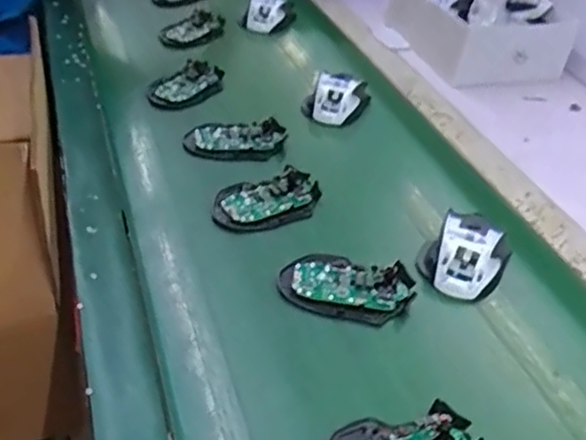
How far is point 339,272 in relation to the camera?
569mm

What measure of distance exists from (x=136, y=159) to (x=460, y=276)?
38.7 cm

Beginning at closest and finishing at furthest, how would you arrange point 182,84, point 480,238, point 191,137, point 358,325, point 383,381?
point 383,381
point 358,325
point 480,238
point 191,137
point 182,84

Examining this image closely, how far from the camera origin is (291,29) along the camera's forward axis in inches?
40.83

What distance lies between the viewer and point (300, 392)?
472 millimetres

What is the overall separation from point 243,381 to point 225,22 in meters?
0.689

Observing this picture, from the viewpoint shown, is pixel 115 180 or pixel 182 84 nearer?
pixel 115 180

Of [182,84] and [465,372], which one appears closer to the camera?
[465,372]

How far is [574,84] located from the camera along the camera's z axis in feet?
3.106

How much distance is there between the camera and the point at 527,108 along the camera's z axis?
893 millimetres

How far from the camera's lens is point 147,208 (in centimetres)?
64.3

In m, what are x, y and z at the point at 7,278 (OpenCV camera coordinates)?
(-0.273, 0.056, 0.600)

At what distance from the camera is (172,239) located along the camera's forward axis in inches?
23.54

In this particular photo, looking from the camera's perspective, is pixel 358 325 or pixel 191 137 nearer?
pixel 358 325

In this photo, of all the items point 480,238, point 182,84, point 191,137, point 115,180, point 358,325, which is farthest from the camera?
point 182,84

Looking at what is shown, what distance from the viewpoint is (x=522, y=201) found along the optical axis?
704mm

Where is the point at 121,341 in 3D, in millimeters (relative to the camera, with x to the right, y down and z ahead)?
(-137, 97, 504)

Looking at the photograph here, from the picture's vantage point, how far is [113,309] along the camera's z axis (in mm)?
529

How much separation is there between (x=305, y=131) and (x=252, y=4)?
1.097 feet

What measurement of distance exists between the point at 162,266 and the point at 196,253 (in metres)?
0.036

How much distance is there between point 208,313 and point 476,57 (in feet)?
1.936

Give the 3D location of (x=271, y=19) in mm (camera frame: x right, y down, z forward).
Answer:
(-34, -318, 1008)

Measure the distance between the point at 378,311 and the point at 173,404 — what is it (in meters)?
0.190
